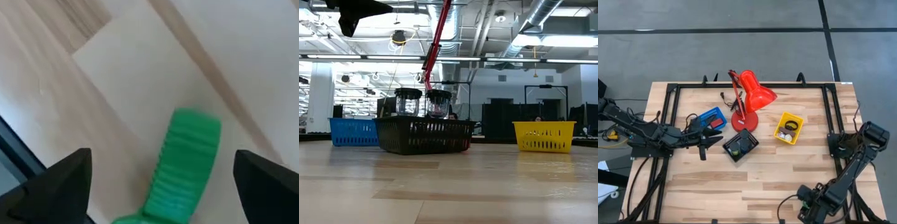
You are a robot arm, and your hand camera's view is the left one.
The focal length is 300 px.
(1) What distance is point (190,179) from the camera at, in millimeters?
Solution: About 116 millimeters.
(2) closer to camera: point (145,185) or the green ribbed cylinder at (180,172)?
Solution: The green ribbed cylinder at (180,172).
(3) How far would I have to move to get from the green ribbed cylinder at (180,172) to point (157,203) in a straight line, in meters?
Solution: About 0.018 meters.
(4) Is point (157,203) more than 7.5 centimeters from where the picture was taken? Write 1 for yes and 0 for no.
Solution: 1
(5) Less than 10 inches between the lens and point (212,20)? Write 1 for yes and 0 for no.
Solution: 1
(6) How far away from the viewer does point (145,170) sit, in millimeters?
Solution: About 152 millimeters.
